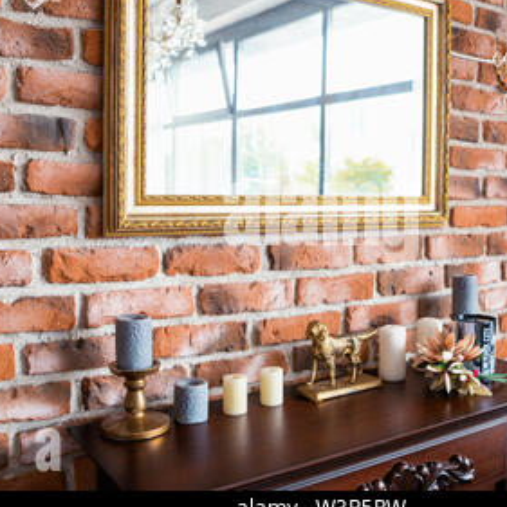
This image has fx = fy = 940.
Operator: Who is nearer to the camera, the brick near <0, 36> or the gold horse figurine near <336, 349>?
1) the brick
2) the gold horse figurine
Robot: 1
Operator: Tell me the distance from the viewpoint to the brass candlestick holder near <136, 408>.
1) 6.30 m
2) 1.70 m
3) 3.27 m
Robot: 2
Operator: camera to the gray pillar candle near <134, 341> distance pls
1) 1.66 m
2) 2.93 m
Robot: 1
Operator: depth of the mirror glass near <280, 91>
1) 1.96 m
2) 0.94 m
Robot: 1
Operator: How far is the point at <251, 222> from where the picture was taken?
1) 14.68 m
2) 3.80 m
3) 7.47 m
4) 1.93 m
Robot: 4
